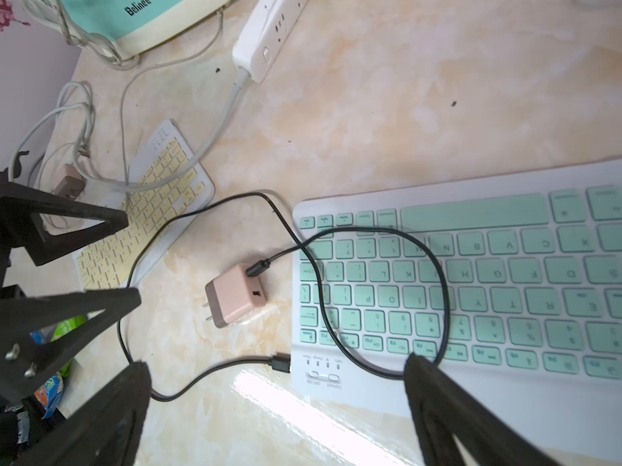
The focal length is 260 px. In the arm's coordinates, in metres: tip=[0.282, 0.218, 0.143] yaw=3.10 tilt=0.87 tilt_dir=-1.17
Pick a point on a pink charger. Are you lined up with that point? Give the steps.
Pink charger: pixel (236, 296)
Going straight down, the gripper lands at: (351, 343)
Gap right in the image ~ -0.092 m
Gap up in the image ~ 0.033 m
Image right, in the arm's axes = (cos(yaw), sin(yaw)) = (cos(3.10), sin(3.10)) = (-0.999, 0.042)
Image up, in the arm's axes = (-sin(yaw), cos(yaw)) = (-0.042, -0.999)
Move = gap right * image right + gap up * image up = -0.092 * (-0.999, 0.042) + 0.033 * (-0.042, -0.999) = (0.091, -0.037) m
Goal = tip + move = (0.282, 0.218) + (0.091, -0.037) = (0.373, 0.181) m
Distance to move = sqrt(0.091**2 + (-0.037)**2) = 0.098 m
Lined up (within 0.02 m)? 0.098 >= 0.02, so no
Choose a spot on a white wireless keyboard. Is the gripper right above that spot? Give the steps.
White wireless keyboard: pixel (478, 275)
Going straight down, the gripper lands at: (351, 343)
Gap right in the image ~ 0.088 m
Gap up in the image ~ 0.043 m
Image right, in the arm's axes = (cos(yaw), sin(yaw)) = (cos(3.10), sin(3.10)) = (-0.999, 0.042)
Image up, in the arm's axes = (-sin(yaw), cos(yaw)) = (-0.042, -0.999)
Move = gap right * image right + gap up * image up = 0.088 * (-0.999, 0.042) + 0.043 * (-0.042, -0.999) = (-0.090, -0.039) m
Goal = tip + move = (0.282, 0.218) + (-0.090, -0.039) = (0.192, 0.179) m
Distance to move = sqrt((-0.090)**2 + (-0.039)**2) = 0.098 m
Lined up (within 0.02 m)? 0.098 >= 0.02, so no
